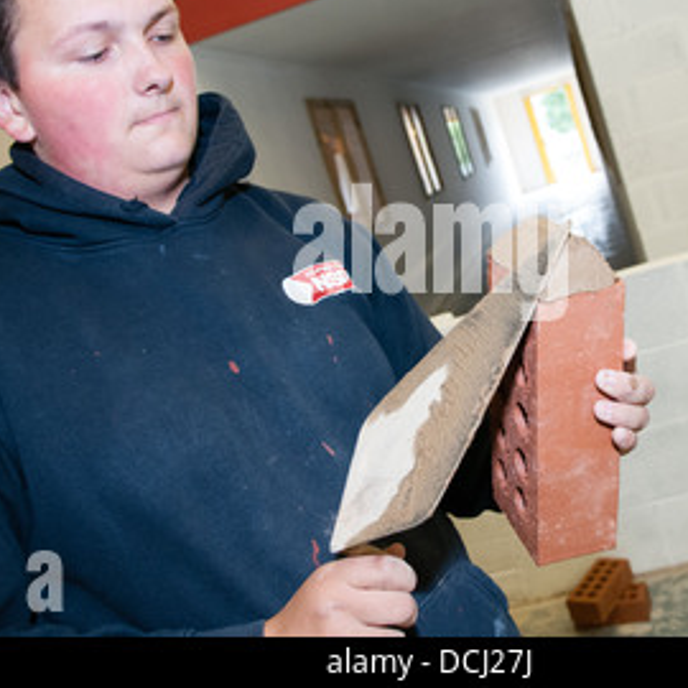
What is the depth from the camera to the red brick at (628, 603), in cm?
268.0
